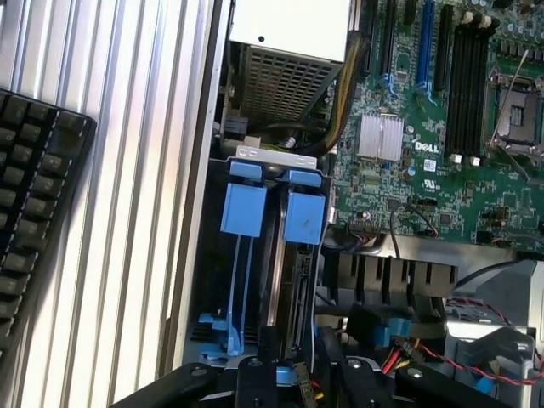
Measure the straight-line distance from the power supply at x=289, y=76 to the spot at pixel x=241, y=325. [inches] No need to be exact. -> 6 inches.
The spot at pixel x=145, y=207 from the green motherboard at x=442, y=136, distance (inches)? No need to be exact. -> 12 inches.
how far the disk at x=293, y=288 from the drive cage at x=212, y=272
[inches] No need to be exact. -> 2 inches.
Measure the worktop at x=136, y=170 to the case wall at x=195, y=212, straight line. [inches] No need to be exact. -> 8 inches.
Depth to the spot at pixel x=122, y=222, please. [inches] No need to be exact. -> 13 inches.
